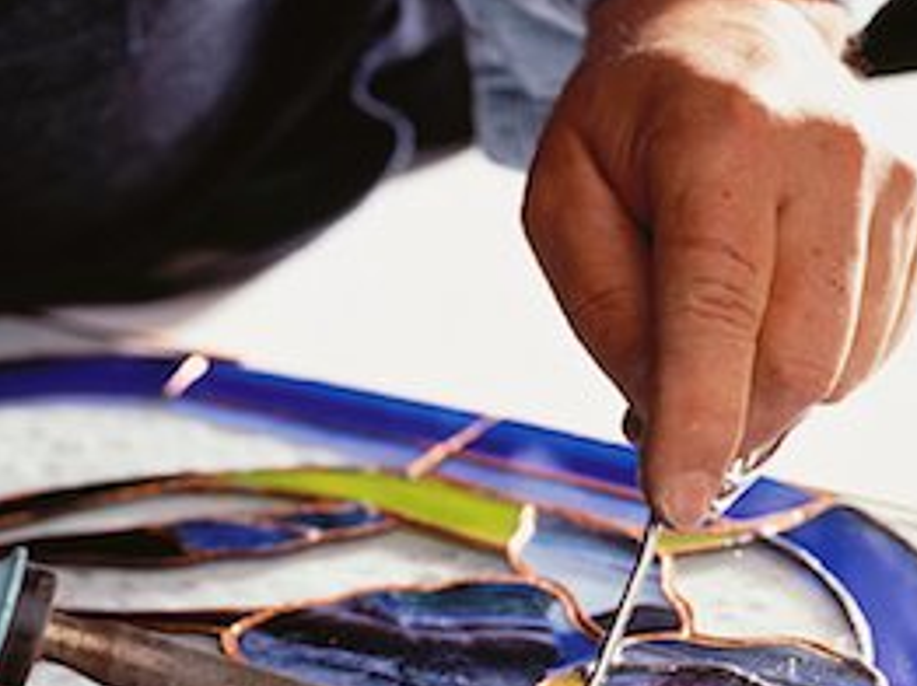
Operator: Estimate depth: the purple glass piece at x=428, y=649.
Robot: About 938 mm.
